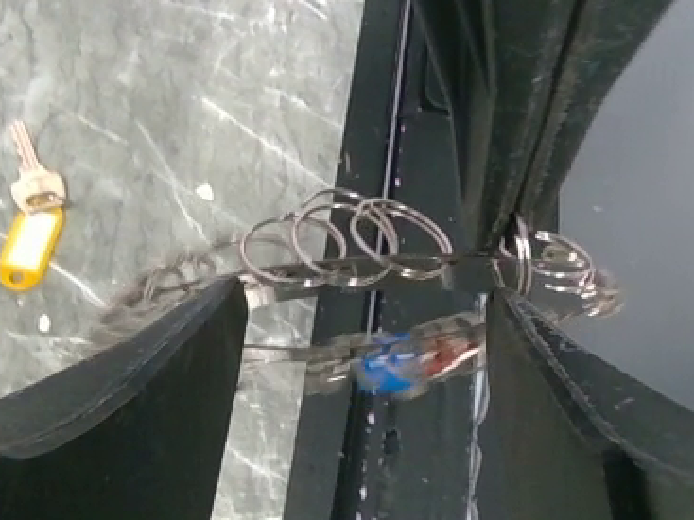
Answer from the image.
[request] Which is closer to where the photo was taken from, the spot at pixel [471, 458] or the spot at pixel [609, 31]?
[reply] the spot at pixel [609, 31]
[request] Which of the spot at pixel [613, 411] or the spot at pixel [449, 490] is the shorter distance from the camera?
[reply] the spot at pixel [613, 411]
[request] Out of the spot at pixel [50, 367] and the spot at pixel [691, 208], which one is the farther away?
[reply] the spot at pixel [691, 208]
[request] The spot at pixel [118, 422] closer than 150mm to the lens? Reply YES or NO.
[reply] YES
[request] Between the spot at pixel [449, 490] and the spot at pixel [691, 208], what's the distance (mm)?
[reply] 274mm
